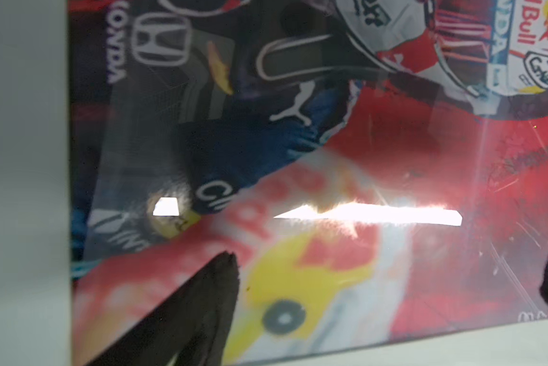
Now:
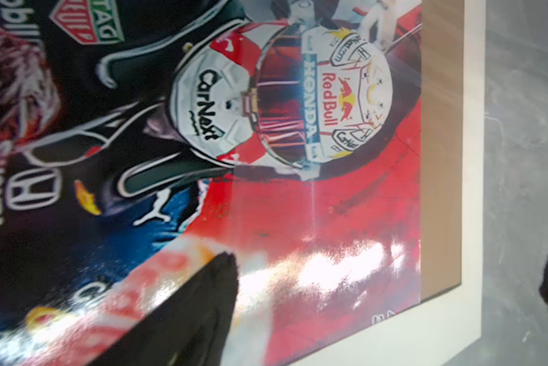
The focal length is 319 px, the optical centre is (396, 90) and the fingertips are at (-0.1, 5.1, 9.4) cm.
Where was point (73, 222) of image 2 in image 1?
[201, 97]
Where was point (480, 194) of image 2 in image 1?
out of view
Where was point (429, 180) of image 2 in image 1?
out of view
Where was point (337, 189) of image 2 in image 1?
[514, 138]
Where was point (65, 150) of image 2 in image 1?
out of view
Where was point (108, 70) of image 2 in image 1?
out of view
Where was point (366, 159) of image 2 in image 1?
out of view
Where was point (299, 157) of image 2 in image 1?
[477, 80]
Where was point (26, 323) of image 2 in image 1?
[146, 208]
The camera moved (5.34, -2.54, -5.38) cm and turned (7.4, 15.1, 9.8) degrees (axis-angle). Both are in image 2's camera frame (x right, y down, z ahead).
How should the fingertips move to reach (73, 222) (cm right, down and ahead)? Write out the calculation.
In image 1: (201, 97)
Lens distortion: small, but non-square pixels can throw off triangulation
Depth ≈ 13.0 cm
Right of the camera ≈ -13.3 cm
Down from the camera ≈ 5.1 cm
From the fingertips = (right, down, depth) - fingertips = (-13.3, 5.1, 13.0) - (-0.1, 5.1, 9.4) = (-13.2, 0.0, 3.6) cm
Would closing now pinch that exact spot? no
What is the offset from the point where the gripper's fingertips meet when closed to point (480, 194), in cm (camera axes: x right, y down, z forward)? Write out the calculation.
In image 1: out of view, so can't triangulate
Depth ≈ 26.1 cm
Right of the camera ≈ 6.9 cm
Down from the camera ≈ 8.0 cm
From the fingertips = (right, down, depth) - fingertips = (6.9, 8.0, 26.1) - (-0.1, 5.1, 9.4) = (7.0, 2.9, 16.7) cm
Would closing now pinch that exact spot? no
